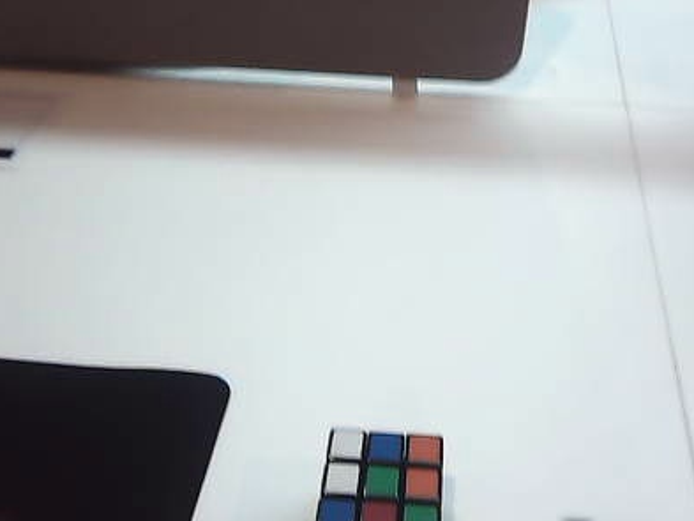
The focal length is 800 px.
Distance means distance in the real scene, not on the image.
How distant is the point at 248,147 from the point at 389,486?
0.39 metres

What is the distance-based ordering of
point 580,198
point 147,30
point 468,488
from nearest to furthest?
point 468,488 → point 580,198 → point 147,30

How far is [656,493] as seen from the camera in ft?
1.45

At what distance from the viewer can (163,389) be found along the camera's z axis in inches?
19.79

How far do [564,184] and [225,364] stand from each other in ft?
1.02

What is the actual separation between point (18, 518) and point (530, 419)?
11.45 inches

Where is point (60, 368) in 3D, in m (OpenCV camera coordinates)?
(-0.181, 0.068, 0.517)

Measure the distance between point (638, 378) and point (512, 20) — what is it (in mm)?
323

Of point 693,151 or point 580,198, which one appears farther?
point 693,151

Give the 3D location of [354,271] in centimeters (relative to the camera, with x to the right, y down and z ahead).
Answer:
(0.5, 0.8, 57.7)

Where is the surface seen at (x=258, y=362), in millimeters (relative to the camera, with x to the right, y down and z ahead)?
(-56, 65, 518)

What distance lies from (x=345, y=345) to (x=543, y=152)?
268 mm

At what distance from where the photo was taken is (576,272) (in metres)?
0.57

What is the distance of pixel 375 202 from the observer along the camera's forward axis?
63.4 cm

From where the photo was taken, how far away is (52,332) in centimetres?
54.2

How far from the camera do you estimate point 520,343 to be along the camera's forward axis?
52.3 centimetres

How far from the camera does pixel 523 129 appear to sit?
701 millimetres

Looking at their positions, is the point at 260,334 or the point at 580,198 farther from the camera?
the point at 580,198

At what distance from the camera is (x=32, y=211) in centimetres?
63.8

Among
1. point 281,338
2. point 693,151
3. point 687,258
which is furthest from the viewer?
point 693,151

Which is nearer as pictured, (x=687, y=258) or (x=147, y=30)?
(x=687, y=258)

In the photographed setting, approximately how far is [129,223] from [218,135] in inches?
5.10

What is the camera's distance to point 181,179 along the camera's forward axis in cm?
66.2
